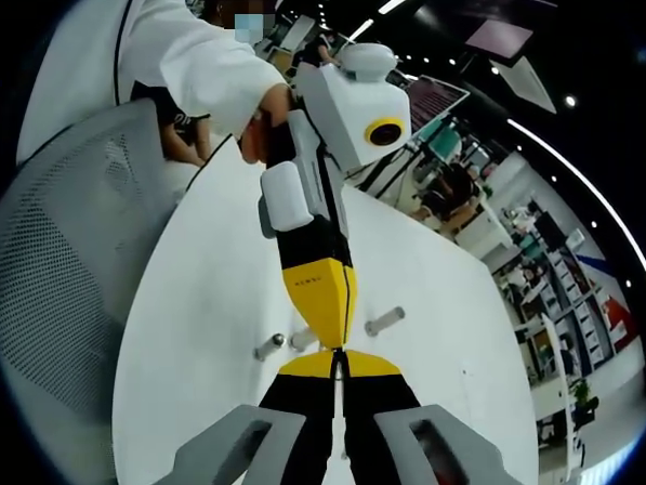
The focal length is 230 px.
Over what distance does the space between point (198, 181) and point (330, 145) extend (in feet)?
0.949

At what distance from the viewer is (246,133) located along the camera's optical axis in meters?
0.153

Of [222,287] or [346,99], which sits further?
[222,287]

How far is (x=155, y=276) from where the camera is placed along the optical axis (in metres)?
0.214

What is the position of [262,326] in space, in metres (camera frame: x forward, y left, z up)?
(0.252, 0.072, -0.098)

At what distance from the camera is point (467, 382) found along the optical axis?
14.06 inches

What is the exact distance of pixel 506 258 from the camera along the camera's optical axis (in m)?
2.857

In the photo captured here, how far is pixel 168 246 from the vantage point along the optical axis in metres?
0.245

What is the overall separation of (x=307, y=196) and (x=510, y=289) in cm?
463.4

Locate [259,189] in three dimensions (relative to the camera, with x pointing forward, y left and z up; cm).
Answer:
(40.1, 11.6, 9.6)

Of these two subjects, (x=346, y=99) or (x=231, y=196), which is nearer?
(x=346, y=99)

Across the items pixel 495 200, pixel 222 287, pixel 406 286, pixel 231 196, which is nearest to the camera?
pixel 222 287

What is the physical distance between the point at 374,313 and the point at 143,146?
411 millimetres

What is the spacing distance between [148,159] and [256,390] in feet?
0.978

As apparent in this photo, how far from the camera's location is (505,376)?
1.477ft

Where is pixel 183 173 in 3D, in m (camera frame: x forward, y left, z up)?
(0.637, 0.461, 0.231)

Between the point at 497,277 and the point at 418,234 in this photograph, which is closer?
the point at 418,234

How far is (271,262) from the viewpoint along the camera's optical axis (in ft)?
1.043

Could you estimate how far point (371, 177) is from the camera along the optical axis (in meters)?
0.860

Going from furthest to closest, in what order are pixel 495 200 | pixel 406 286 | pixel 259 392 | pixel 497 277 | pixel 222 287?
pixel 495 200 → pixel 497 277 → pixel 406 286 → pixel 222 287 → pixel 259 392

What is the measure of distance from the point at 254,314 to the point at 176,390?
132mm

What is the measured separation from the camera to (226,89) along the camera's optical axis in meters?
0.140

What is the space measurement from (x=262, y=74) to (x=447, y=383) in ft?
1.714
